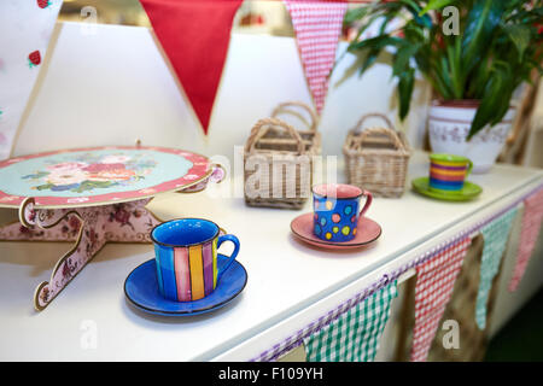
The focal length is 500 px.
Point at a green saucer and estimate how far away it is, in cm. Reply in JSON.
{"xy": [447, 197], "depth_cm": 82.5}
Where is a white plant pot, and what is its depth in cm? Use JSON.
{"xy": [459, 129], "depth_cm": 99.9}
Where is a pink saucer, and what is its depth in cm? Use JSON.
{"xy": [356, 243], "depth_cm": 63.6}
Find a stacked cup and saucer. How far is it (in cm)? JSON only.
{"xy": [186, 270], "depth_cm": 51.3}
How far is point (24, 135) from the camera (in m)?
0.73
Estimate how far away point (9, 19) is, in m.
0.65
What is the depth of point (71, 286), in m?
0.56
